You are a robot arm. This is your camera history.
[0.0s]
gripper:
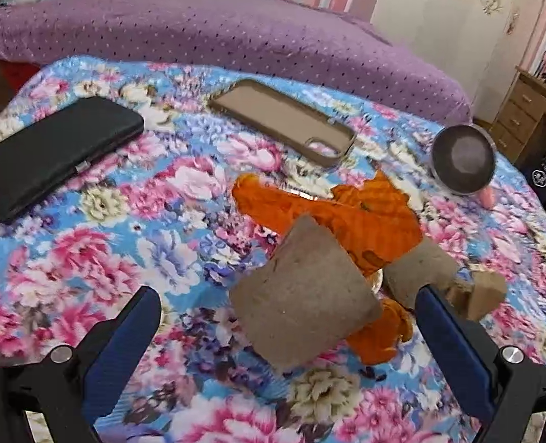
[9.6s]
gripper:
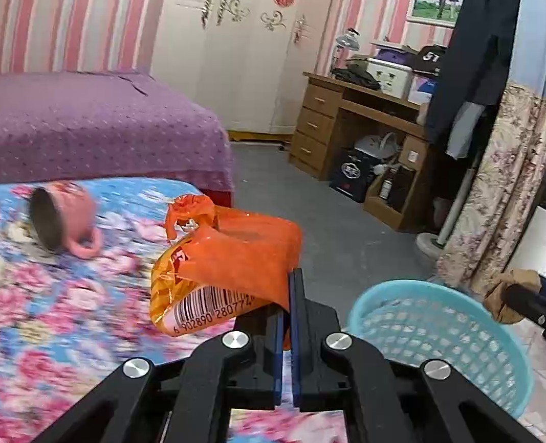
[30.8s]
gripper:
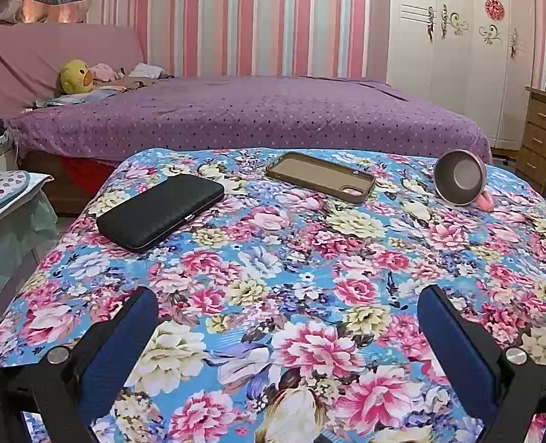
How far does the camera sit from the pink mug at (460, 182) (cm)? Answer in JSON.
{"result_cm": 39.6}
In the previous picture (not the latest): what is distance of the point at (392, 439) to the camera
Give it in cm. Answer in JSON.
{"result_cm": 4.7}
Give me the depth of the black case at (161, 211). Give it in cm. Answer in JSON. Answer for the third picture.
{"result_cm": 33.7}
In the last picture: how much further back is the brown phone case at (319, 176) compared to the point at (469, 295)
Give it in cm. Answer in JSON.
{"result_cm": 20.8}
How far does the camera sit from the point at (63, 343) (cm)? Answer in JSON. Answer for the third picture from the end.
{"result_cm": 12.0}
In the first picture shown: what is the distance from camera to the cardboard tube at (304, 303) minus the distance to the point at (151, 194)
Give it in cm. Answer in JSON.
{"result_cm": -8.1}
